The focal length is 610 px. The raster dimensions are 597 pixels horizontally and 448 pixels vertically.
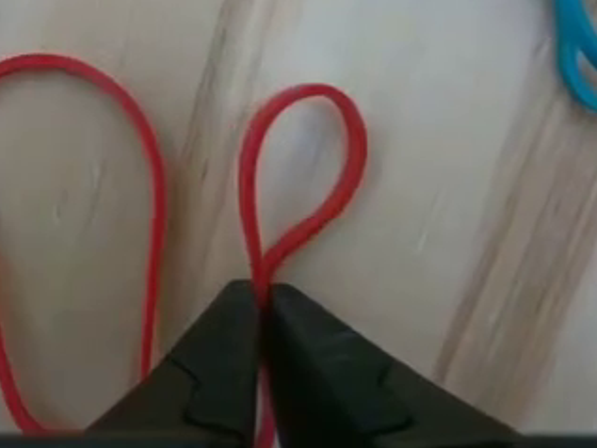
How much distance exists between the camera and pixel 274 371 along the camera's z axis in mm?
93

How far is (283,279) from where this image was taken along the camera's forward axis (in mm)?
100

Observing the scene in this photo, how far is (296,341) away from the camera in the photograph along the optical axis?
0.084 m

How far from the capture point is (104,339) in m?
0.095

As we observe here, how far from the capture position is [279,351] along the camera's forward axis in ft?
0.292

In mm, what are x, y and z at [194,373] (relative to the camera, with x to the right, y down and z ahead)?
(-12, 17, 70)

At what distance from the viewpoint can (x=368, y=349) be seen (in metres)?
0.081

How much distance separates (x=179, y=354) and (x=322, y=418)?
0.019 metres

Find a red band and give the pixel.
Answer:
[300,166]

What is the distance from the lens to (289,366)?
0.086 metres

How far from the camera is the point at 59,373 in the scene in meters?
0.094

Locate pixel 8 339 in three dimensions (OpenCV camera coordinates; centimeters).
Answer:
(-4.6, 1.8, 9.1)
